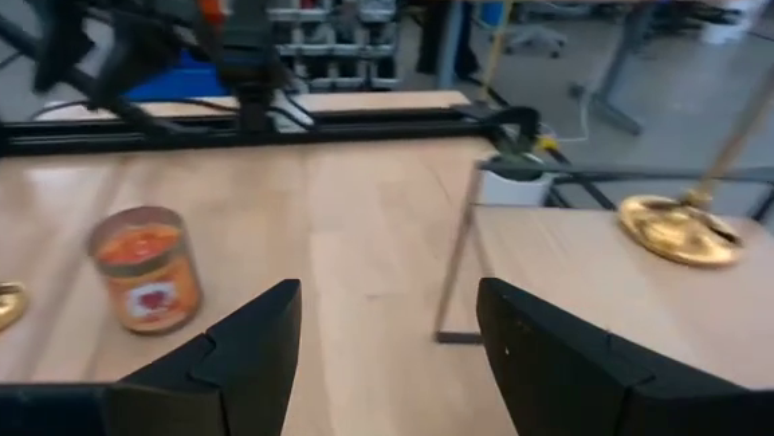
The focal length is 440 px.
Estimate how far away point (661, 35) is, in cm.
388.5
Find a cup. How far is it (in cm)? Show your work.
Position in the image: (140, 252)
Opposite edges: (123, 211), (176, 327)
Apparent size = sqrt((176 - 123)^2 + (327 - 211)^2) = 128 px
Actual size ≈ 11.2 cm
Depth = focal length * actual size / apparent size = 440 * 11.2 / 128 = 38.5 cm
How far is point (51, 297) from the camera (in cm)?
41.3
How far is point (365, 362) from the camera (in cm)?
36.7
